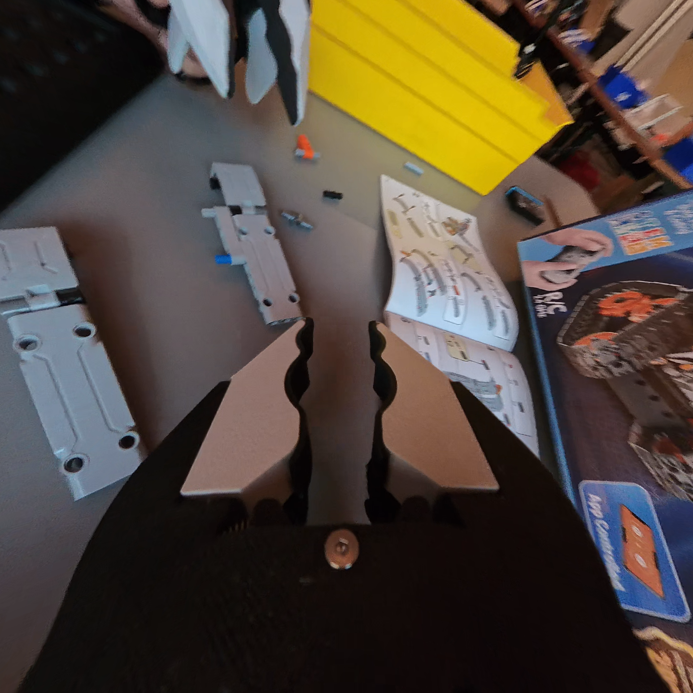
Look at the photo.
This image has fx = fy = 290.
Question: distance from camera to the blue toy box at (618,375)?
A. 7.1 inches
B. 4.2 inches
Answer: A.

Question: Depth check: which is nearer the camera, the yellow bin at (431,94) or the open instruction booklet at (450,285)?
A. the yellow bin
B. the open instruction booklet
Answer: B.

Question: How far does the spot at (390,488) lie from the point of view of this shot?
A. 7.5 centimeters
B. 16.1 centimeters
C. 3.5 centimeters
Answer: A.

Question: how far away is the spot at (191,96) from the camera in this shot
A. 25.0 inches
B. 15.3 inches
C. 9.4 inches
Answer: C.

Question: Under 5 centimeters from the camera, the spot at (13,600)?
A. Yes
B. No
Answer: B.

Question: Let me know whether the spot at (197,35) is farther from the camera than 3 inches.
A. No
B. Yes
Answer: B.

